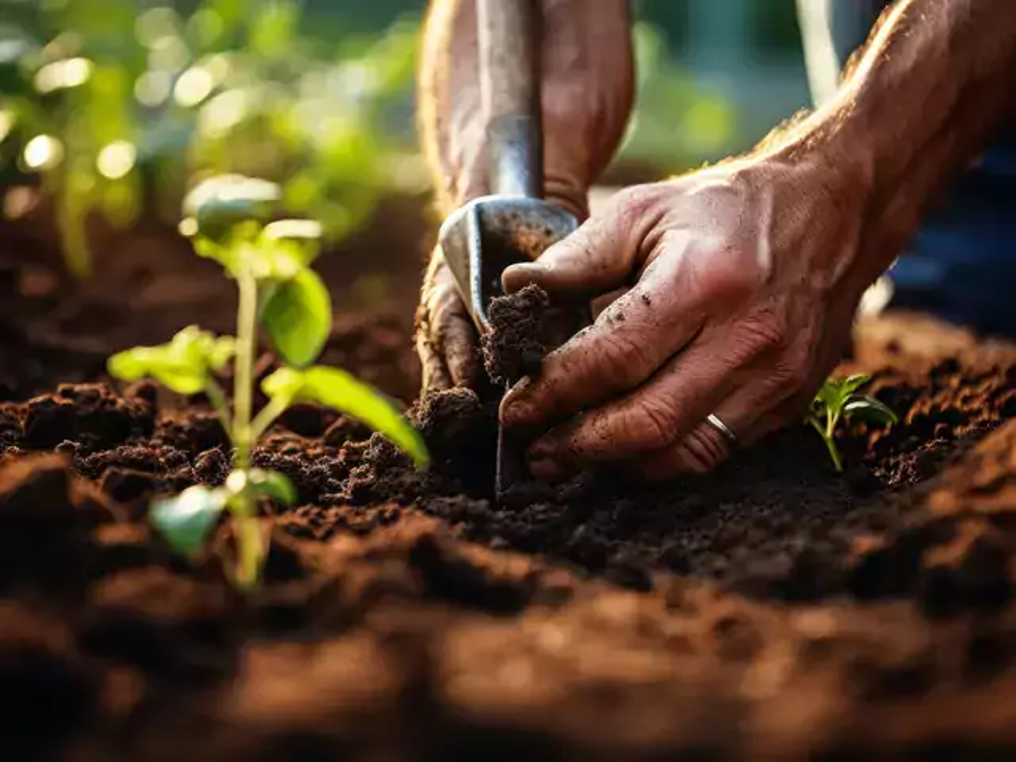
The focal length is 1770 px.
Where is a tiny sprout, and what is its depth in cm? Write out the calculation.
Location: (292, 338)
Edges: (245, 586), (261, 183)
Span in the image = √((261 - 245)² + (586 - 183)²) = 403 px
True span ≈ 16.0 cm
Distance = focal length · true span / span in the image = 1770 · 16.0 / 403 = 70.3 cm
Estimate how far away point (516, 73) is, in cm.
87.3
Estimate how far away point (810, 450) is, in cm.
85.0
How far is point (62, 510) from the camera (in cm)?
64.6
